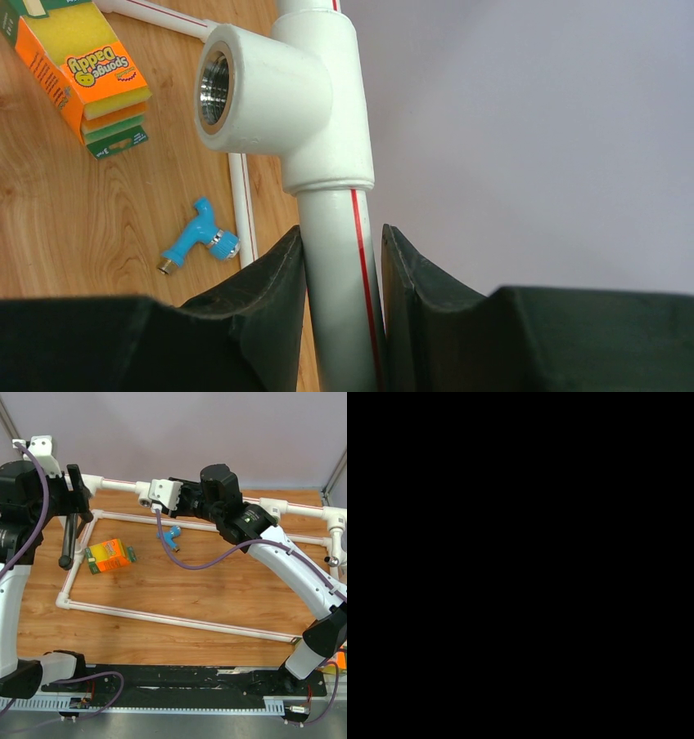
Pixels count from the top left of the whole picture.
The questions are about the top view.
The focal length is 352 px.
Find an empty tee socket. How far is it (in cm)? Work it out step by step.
Location: (215, 86)
Endpoints: (215, 58), (215, 123)
Span in pixels = 123 - 58 = 65 px
Real span ~ 2.0 cm
Distance from the camera = focal length * real span / span in pixels = 352 * 2.0 / 65 = 10.8 cm
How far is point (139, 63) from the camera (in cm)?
46.0
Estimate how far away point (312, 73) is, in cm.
11.0
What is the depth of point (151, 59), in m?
0.473
